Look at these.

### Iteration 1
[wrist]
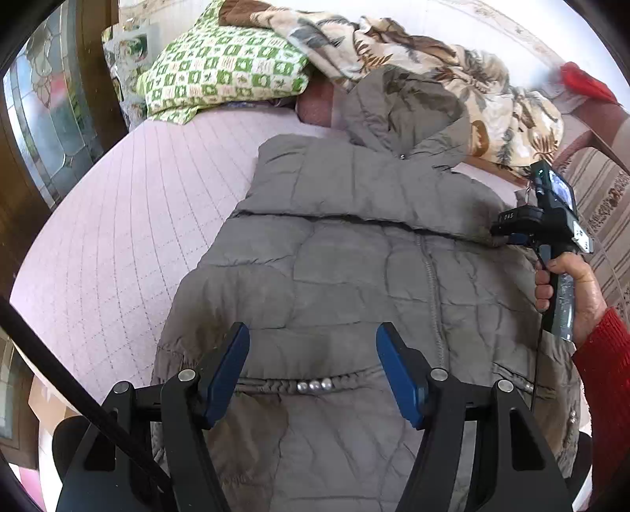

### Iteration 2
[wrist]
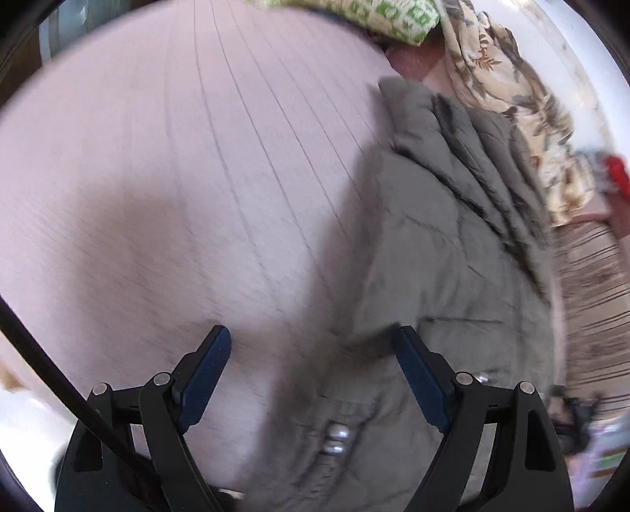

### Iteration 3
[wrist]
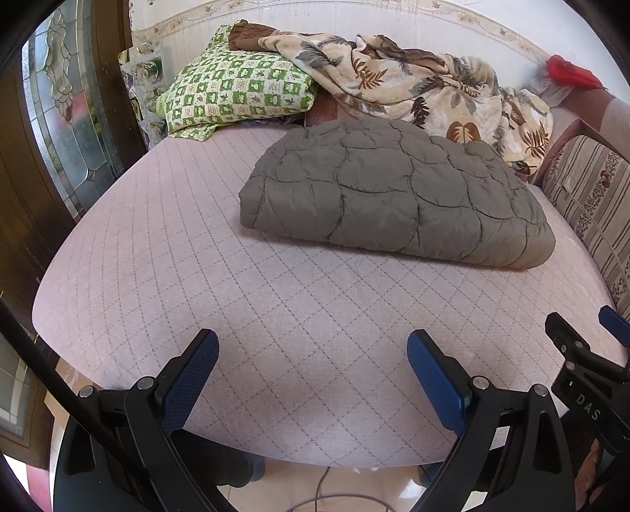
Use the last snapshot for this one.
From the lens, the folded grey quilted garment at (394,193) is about twenty-seven centimetres away.
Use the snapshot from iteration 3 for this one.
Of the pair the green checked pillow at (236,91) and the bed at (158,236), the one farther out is the green checked pillow.
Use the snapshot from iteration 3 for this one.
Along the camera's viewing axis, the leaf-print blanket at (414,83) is fifty centimetres out.
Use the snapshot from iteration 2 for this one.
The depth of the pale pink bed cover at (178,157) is thirteen centimetres.
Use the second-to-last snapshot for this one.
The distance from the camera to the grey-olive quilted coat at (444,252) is fifteen centimetres.
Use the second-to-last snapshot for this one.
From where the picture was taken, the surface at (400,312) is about twelve centimetres away.
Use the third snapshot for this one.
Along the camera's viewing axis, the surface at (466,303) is twenty-eight centimetres out.
